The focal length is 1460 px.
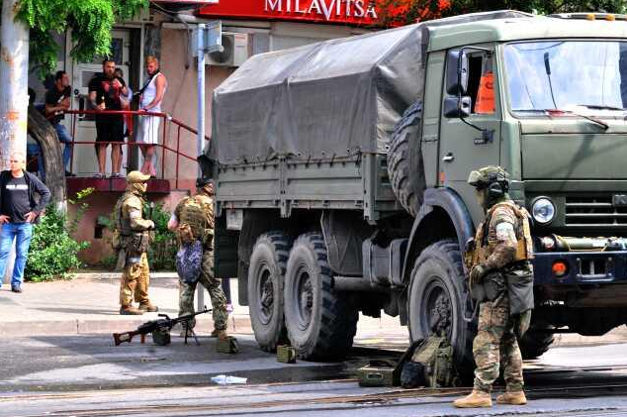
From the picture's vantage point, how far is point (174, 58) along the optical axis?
998 inches

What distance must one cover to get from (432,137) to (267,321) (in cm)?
408

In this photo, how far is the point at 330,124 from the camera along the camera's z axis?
14047 millimetres

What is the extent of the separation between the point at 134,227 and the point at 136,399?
6998 mm

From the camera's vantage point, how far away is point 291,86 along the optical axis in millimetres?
14977

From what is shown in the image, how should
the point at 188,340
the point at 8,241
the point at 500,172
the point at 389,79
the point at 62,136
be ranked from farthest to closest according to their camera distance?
the point at 62,136 > the point at 8,241 > the point at 188,340 > the point at 389,79 > the point at 500,172

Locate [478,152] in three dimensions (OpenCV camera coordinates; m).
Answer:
(1.30, -0.45, 11.59)

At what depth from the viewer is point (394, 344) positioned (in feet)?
54.4

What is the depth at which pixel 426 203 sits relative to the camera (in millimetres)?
12062

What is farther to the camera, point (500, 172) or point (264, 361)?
point (264, 361)

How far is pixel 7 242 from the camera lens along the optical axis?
1988 cm

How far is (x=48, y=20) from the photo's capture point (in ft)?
67.3

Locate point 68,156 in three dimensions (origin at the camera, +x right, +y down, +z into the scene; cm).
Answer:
(-398, -84, 2380)

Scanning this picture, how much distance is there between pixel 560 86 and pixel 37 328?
7.84 metres

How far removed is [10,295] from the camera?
764 inches

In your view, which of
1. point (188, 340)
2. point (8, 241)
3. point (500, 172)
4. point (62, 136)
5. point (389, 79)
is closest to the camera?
point (500, 172)

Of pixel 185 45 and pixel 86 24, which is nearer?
pixel 86 24

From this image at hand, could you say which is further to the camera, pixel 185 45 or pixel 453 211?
pixel 185 45

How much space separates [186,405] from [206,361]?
3698 mm

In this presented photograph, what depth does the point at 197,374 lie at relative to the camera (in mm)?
13157

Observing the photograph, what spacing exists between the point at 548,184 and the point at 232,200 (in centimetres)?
588

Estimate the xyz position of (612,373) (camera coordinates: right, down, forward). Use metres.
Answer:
(2.70, 1.49, 13.22)

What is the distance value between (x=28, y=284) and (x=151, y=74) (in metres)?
4.73
